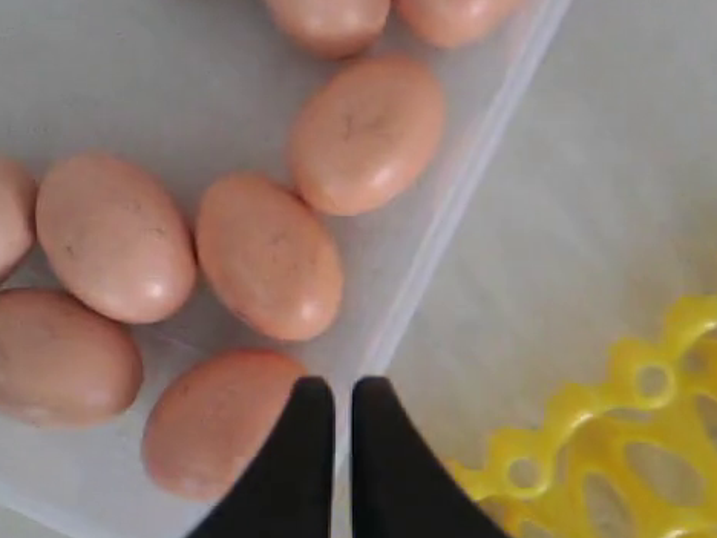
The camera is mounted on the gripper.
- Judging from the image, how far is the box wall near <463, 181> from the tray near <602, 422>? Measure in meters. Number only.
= 0.102
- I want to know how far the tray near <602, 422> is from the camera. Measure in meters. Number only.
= 0.281
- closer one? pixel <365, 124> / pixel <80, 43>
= pixel <365, 124>
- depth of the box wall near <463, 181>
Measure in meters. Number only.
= 0.275
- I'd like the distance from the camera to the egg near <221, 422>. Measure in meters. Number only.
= 0.231
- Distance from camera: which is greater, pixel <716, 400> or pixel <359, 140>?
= pixel <716, 400>
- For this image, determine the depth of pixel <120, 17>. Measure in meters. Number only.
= 0.264
